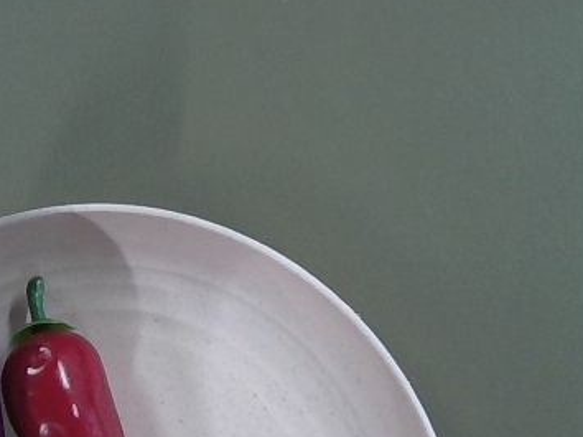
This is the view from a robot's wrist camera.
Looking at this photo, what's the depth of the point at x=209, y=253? 24.9 centimetres.
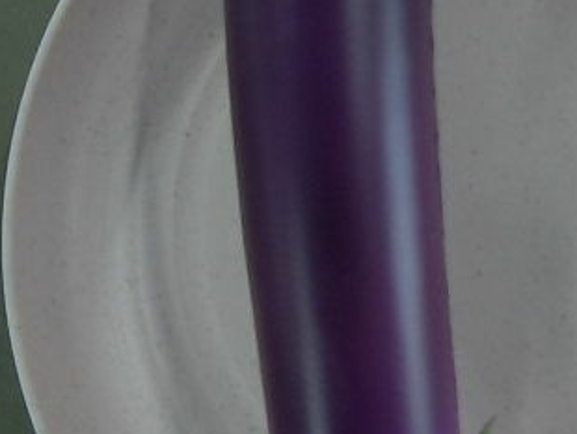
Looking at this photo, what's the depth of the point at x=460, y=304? 20.3 centimetres.
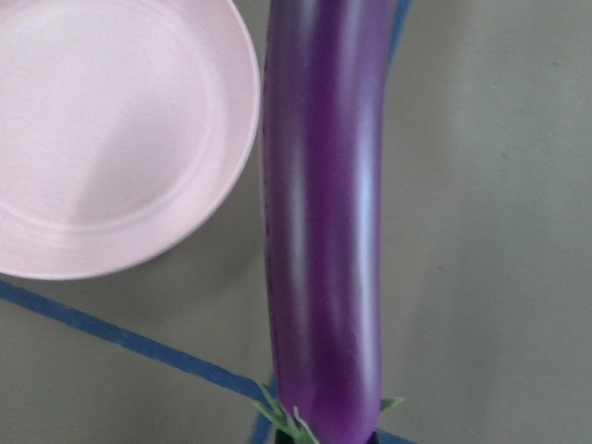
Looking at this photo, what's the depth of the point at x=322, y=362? 13.9 centimetres.
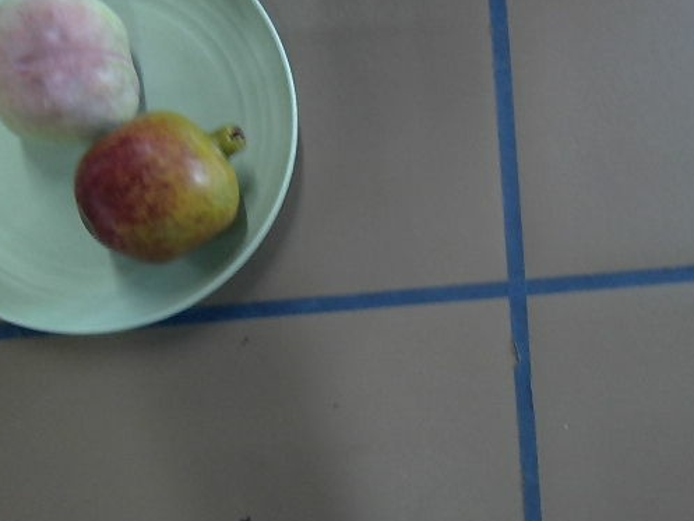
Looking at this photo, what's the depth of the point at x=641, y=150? 37.1 centimetres.
